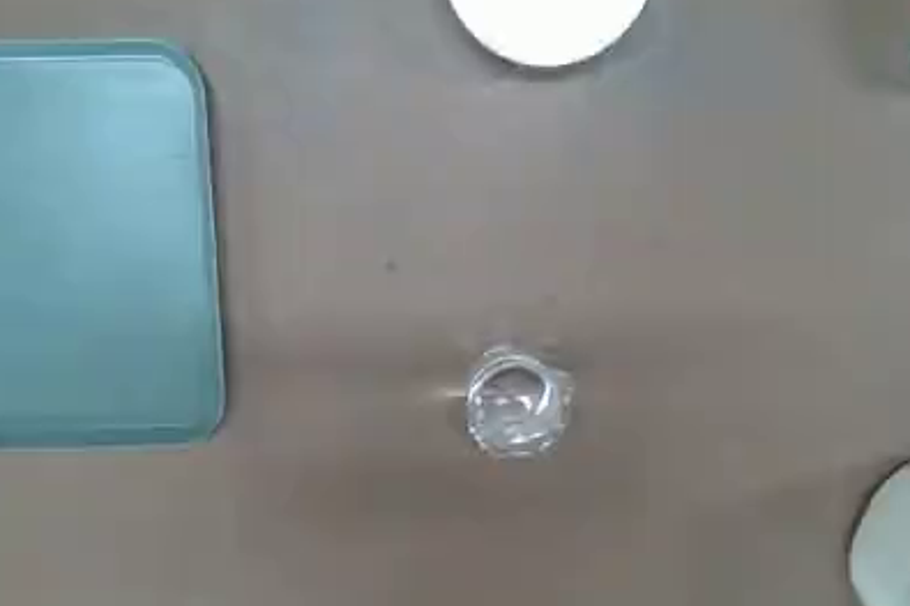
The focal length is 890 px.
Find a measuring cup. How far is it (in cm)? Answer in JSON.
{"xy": [514, 406], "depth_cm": 58.8}
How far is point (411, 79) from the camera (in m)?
0.542
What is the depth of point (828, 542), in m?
0.617
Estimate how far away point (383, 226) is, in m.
0.563
